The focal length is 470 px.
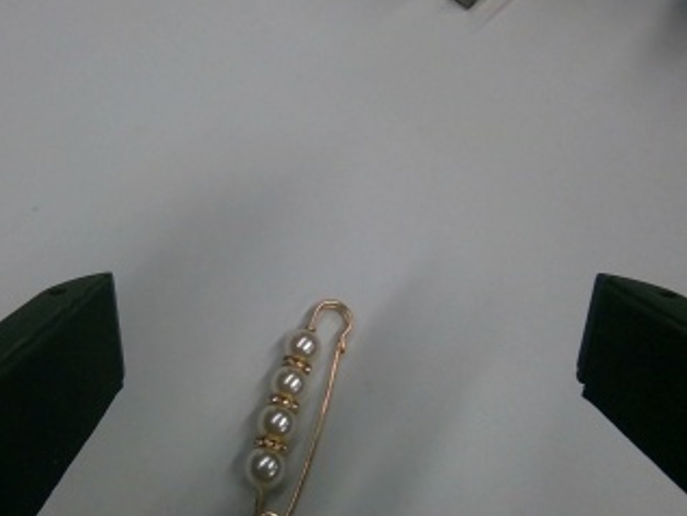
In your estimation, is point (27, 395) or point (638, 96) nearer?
point (27, 395)

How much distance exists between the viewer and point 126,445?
5.50 inches

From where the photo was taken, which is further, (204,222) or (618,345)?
(204,222)

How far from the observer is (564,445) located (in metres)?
0.17

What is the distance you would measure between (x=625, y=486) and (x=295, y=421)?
0.12 metres

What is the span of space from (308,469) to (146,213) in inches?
4.34

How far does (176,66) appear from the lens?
214 millimetres

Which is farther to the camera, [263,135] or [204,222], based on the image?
[263,135]

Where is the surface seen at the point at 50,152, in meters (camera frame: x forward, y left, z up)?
(0.180, 0.118, 0.042)

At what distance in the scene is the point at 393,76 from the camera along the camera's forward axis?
238 mm

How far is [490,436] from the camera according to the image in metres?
0.16

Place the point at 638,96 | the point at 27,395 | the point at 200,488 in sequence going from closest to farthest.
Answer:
1. the point at 27,395
2. the point at 200,488
3. the point at 638,96

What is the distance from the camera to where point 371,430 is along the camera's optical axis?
157 millimetres

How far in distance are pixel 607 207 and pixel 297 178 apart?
0.14 m

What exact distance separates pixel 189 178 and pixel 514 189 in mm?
143

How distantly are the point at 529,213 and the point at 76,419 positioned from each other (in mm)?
193

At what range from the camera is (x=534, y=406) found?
6.79 inches

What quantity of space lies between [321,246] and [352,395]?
0.06m

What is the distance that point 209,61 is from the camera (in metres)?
0.22

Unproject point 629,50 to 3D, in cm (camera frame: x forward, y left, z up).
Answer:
(28.6, -16.6, 12.1)

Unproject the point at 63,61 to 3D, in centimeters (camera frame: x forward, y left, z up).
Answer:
(20.2, 12.6, 8.9)

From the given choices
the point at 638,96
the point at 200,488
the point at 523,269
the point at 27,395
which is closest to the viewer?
the point at 27,395

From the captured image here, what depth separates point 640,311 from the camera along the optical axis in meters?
0.07
